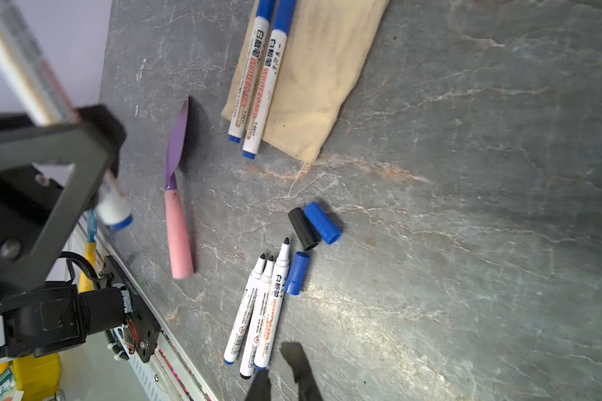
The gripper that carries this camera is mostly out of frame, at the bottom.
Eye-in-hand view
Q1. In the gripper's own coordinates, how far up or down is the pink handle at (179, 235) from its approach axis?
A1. 6.5 cm down

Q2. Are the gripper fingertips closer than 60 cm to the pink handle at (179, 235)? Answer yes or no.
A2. Yes

